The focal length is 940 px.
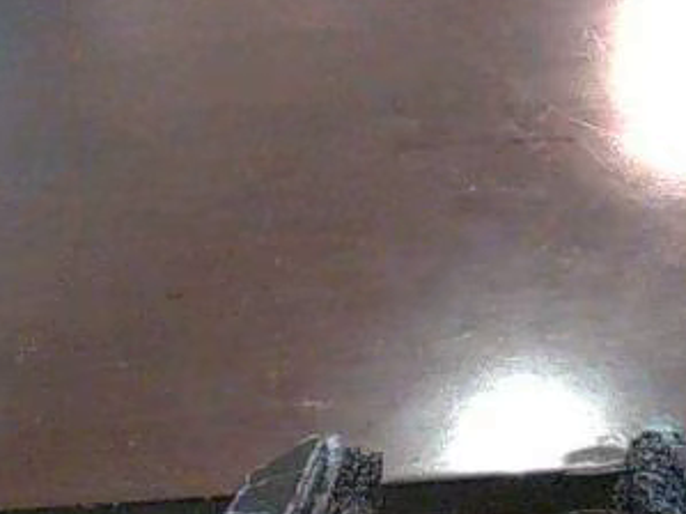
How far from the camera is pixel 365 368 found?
0.19 metres

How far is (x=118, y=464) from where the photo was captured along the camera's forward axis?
0.606ft

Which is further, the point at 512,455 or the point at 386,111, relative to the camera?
the point at 386,111

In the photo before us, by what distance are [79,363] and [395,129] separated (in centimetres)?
10.2

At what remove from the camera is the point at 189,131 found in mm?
266

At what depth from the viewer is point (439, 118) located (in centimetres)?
25.3

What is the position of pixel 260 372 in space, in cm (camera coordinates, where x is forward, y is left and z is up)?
(19.7, 1.7, -2.5)

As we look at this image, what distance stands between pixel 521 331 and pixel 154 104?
13.8cm

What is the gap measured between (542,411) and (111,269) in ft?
0.36

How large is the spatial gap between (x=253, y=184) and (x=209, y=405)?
7.1 centimetres

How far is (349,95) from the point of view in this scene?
0.27 m

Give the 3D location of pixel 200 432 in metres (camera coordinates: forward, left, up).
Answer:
(0.187, 0.029, -0.036)

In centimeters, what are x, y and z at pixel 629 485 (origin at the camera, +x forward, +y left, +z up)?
(10.5, -3.3, -2.7)

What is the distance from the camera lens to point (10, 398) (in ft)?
0.67

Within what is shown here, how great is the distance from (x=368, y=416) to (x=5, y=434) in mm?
76

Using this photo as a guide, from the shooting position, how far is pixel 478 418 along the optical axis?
178 mm

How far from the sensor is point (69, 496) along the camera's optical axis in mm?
181

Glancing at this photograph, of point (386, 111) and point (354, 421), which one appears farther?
point (386, 111)

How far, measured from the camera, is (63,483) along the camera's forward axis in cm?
18.3

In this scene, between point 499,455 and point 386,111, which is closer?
point 499,455

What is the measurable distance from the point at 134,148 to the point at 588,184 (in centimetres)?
12.4
